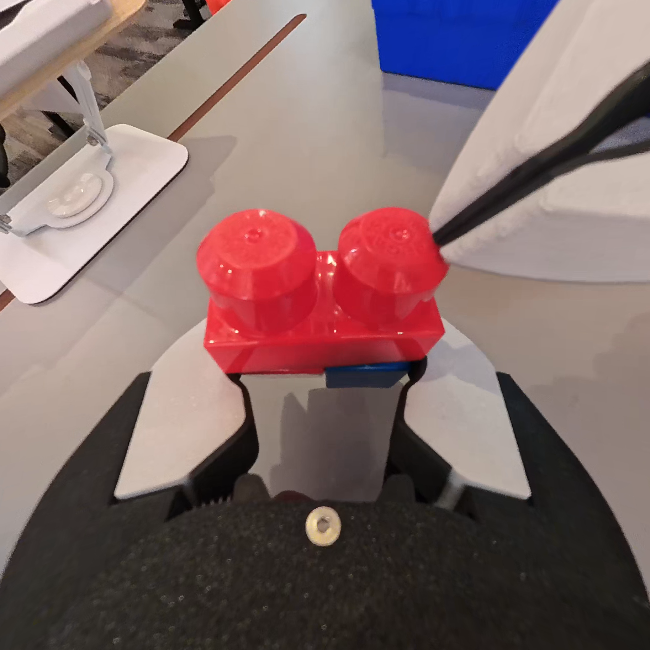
As the crow flies, the surface at (526, 390) to the surface at (272, 20) is 565mm.
The surface at (272, 20) lies at roughly 412mm from the camera.
For the surface at (270, 353) versus the surface at (150, 83), the deeper object is the surface at (150, 83).
A straight line from the surface at (39, 621) to the surface at (270, 353) would be 58mm long.
